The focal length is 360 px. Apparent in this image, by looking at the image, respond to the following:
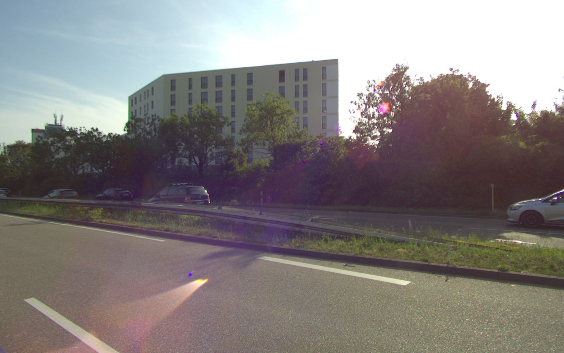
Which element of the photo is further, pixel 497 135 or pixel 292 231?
pixel 497 135

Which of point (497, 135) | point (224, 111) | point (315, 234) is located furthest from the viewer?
point (224, 111)

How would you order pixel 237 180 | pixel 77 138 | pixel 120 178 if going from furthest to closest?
pixel 77 138 → pixel 120 178 → pixel 237 180

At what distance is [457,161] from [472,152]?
919mm

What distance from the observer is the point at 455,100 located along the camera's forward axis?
74.3 feet

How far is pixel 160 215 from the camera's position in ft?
46.3

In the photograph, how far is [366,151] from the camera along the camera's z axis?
85.3ft

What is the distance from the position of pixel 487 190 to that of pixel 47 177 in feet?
218

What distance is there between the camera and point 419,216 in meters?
17.9

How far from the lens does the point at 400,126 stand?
2423cm

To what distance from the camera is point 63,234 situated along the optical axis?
37.9 feet

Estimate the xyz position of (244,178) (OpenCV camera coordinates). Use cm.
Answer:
(-352, 21, 3375)

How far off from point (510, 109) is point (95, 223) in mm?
24015

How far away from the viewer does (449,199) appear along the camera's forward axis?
19.6 metres

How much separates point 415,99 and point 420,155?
5.25 metres

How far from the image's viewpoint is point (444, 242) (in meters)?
7.65

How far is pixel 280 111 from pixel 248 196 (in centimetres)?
801

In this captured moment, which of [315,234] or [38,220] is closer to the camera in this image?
[315,234]

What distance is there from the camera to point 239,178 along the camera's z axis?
3306cm

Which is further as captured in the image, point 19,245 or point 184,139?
point 184,139

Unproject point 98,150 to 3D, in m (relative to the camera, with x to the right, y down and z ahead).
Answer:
(-24.44, -3.39, 47.47)

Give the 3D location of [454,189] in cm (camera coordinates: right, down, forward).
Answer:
(944, 72, 1953)

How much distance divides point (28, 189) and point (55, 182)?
724 cm
